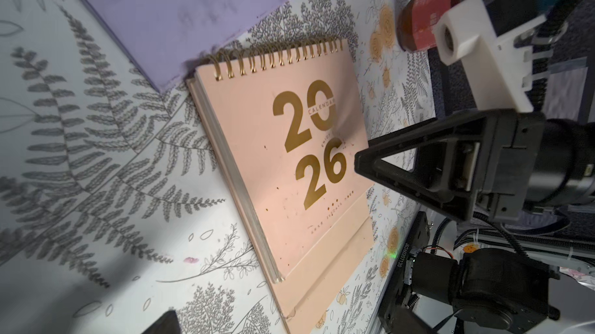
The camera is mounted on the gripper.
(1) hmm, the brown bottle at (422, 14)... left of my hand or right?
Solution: Right, judging by the image.
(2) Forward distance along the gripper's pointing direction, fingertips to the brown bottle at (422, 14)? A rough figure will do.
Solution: 27 cm along the approach axis.
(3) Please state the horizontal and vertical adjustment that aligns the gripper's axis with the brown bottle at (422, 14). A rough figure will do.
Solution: It's 17 cm to the right and 15 cm up in the gripper's frame.
